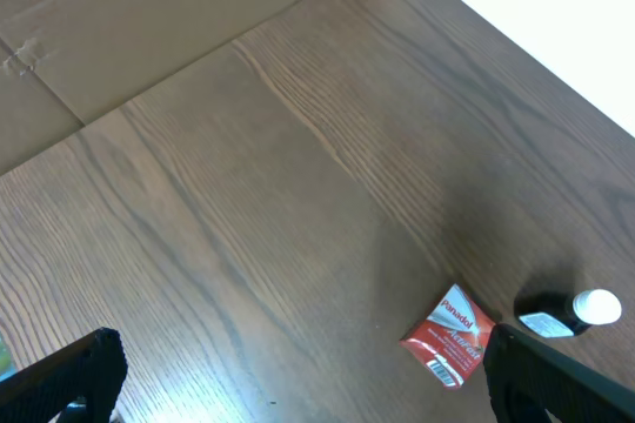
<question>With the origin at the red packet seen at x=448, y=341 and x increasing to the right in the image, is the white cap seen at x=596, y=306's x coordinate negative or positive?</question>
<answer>positive</answer>
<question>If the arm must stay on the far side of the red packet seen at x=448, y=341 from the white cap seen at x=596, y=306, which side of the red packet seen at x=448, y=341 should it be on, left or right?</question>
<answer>left</answer>
